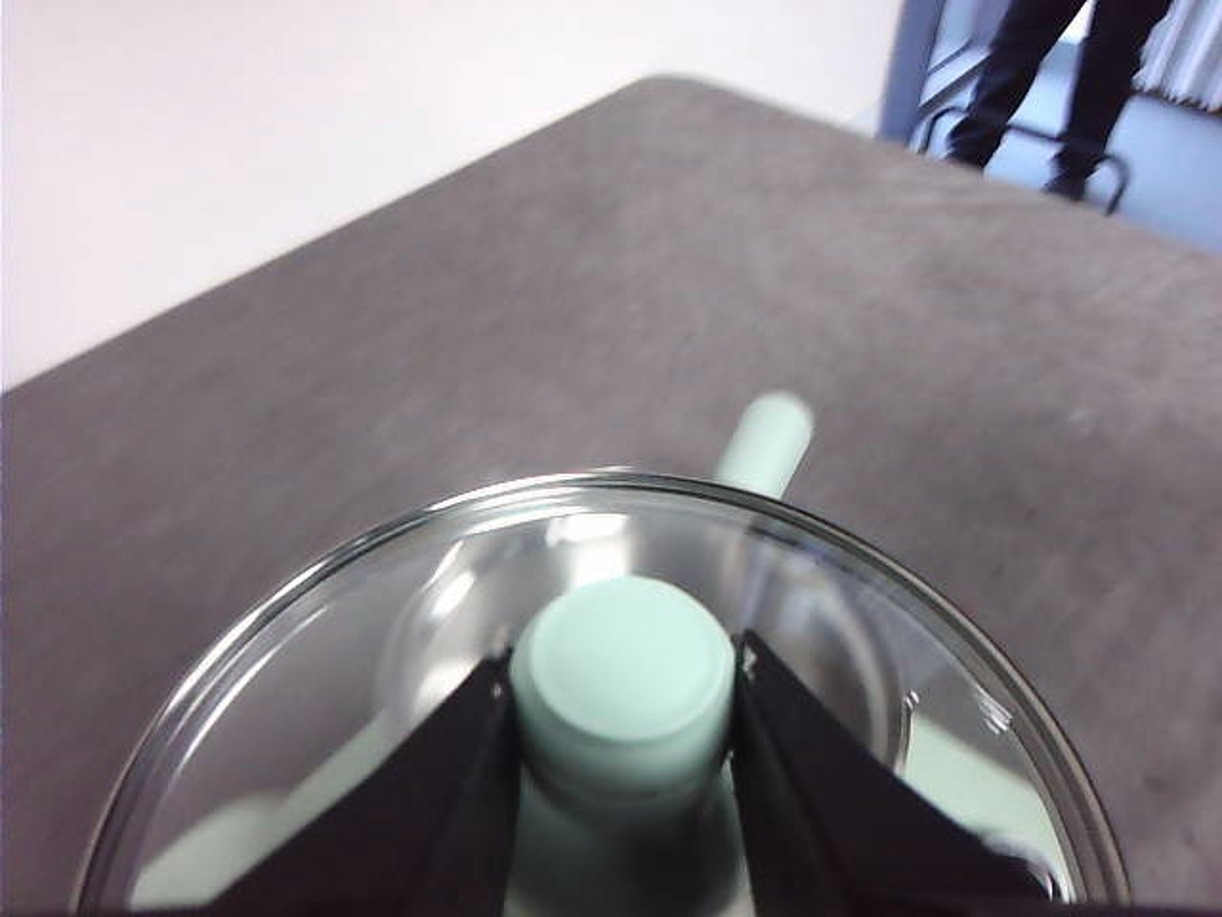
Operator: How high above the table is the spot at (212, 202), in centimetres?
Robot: about 5.7 cm
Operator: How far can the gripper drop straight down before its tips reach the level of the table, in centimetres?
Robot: about 26.3 cm
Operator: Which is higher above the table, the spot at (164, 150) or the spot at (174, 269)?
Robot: the spot at (164, 150)
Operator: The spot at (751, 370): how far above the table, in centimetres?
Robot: about 0.0 cm
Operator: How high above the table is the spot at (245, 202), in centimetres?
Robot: about 4.8 cm
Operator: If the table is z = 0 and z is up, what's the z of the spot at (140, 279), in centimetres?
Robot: about 2.9 cm
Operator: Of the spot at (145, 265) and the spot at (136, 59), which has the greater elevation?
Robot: the spot at (136, 59)
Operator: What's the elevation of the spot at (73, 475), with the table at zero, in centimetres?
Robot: about 0.0 cm
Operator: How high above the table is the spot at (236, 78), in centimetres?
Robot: about 12.8 cm
